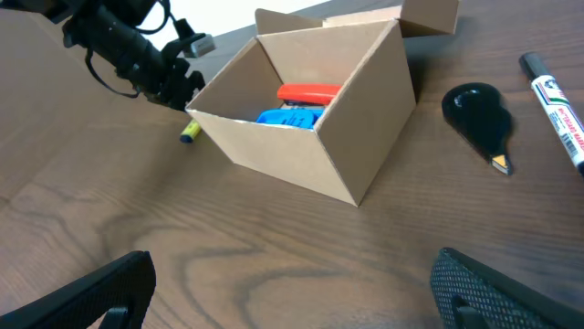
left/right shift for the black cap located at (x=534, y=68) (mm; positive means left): -215
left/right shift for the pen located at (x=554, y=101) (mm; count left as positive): -205
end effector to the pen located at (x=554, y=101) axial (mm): 157
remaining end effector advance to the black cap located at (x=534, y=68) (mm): 200
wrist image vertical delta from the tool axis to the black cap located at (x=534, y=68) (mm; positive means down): -40
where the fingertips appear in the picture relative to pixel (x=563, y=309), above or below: above
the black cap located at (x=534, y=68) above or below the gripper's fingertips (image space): above
